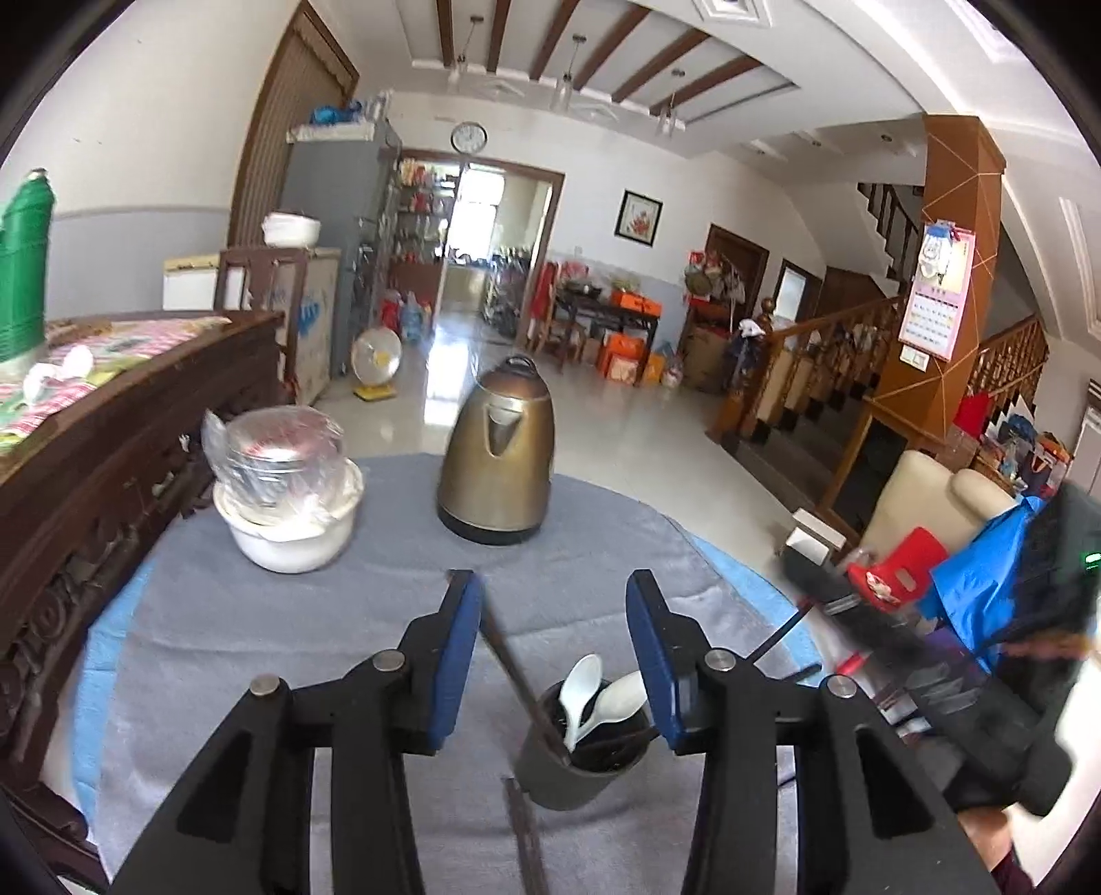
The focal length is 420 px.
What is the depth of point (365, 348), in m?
2.179
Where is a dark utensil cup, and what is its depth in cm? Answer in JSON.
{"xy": [585, 765], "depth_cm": 23.1}
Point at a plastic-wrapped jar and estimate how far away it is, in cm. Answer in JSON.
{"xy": [285, 502], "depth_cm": 35.2}
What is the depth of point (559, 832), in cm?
23.7
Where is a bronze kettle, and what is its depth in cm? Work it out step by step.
Position in the image: (496, 465)
Opposite edges: (485, 544), (512, 355)
Apparent span = √((512 - 485)² + (544 - 355)²) = 191 px
True span ≈ 24.0 cm
Distance from the camera = focal length × true span / apparent span = 420 × 24.0 / 191 = 52.8 cm
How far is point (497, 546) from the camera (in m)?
0.540
